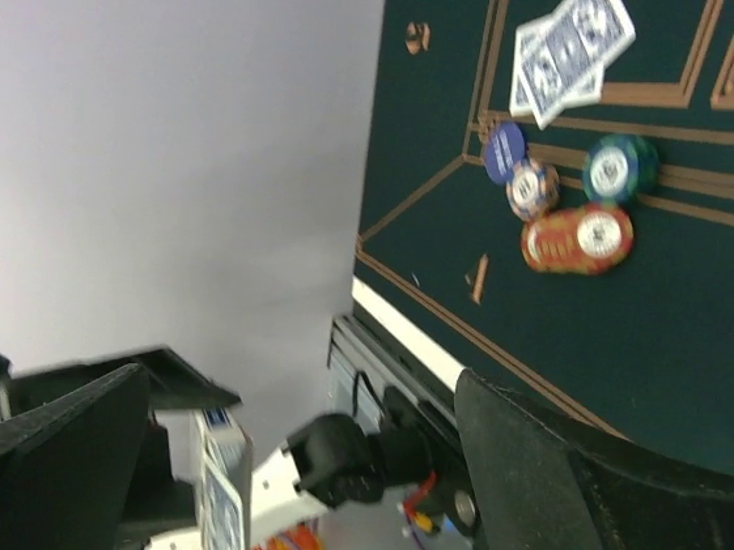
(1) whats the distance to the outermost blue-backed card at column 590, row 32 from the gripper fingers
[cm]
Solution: ~34.1 cm
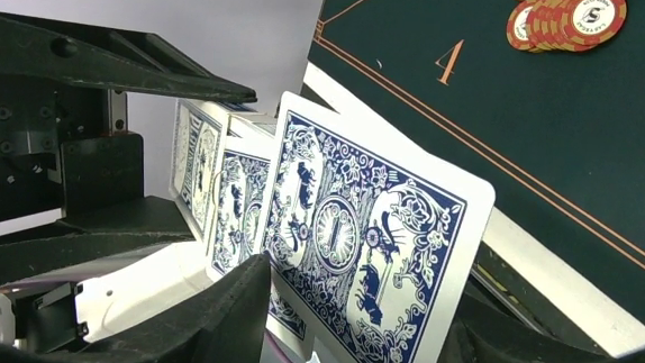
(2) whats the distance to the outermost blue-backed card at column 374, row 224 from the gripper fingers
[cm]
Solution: ~4.4 cm
